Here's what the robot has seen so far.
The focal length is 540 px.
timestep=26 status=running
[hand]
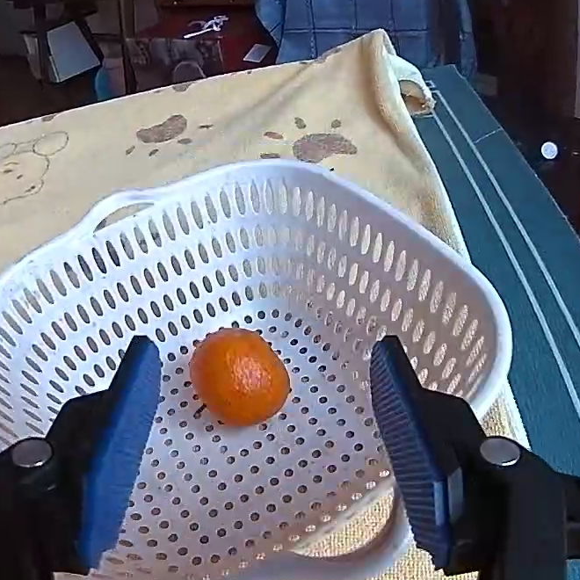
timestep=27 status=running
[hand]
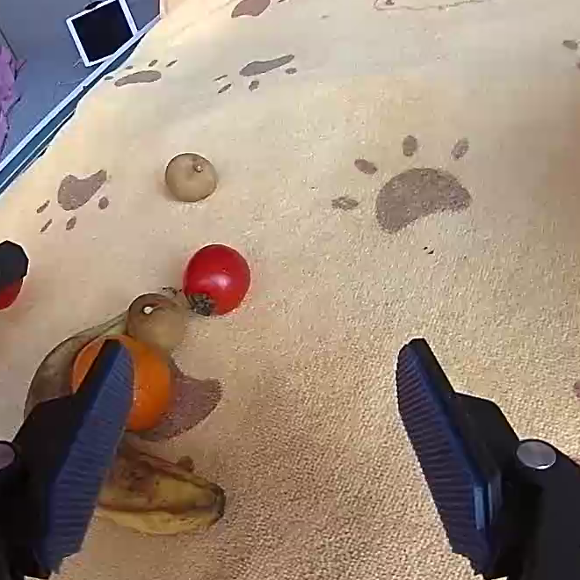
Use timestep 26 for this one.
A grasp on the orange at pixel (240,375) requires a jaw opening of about 3.5 cm.
